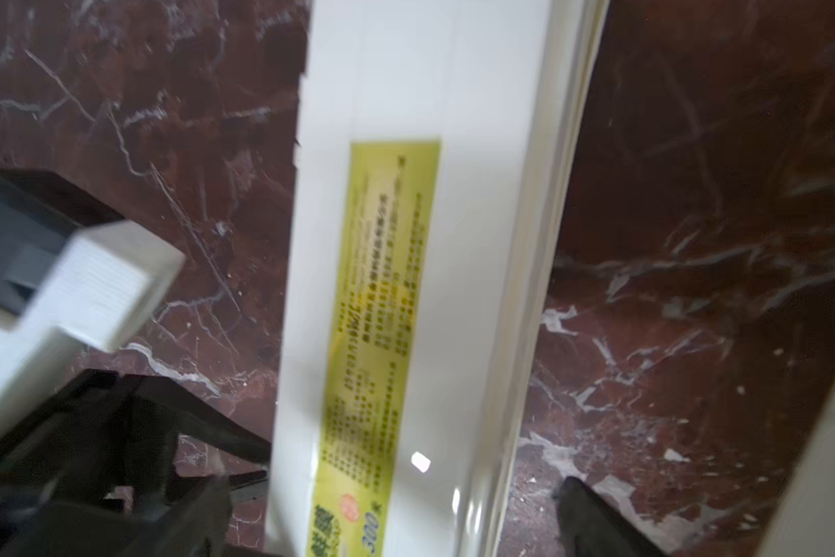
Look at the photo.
From the lens, the yellow-green label at pixel (391, 169) is about 9.7 cm away.
